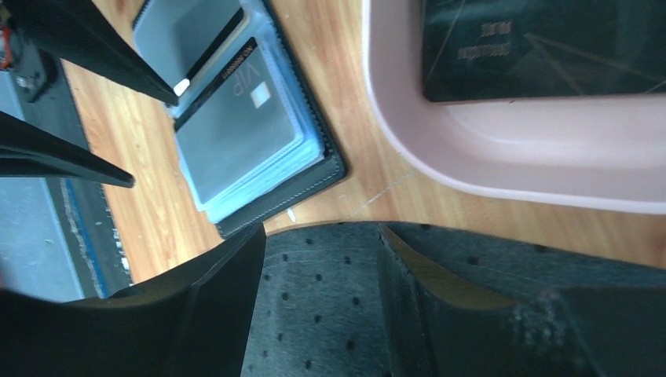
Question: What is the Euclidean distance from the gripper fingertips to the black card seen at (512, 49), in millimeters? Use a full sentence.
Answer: The straight-line distance between the gripper tips and the black card seen at (512, 49) is 99 millimeters.

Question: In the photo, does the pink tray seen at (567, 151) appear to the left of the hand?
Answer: Nope

